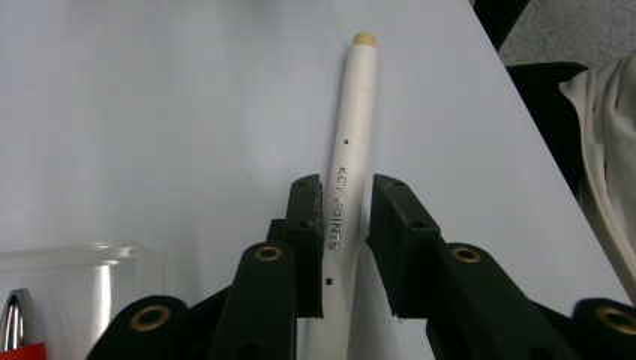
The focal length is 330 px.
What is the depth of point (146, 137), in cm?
12.2
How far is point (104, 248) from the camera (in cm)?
10.8
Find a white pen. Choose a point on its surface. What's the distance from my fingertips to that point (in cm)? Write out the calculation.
Where the fingertips would meet: pixel (345, 201), depth ~ 11.4 cm
White pen: pixel (327, 330), depth ~ 8.5 cm
Ahead = object depth - fingertip depth = 8.5 - 11.4 = -2.9 cm
Right of the fingertips ~ -0.7 cm
Down from the fingertips ~ 3.2 cm
Distance = sqrt(ahead**2 + right**2 + down**2) = sqrt((-2.9)**2 + (-0.7)**2 + 3.2**2) = 4.4 cm
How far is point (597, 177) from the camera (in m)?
0.227
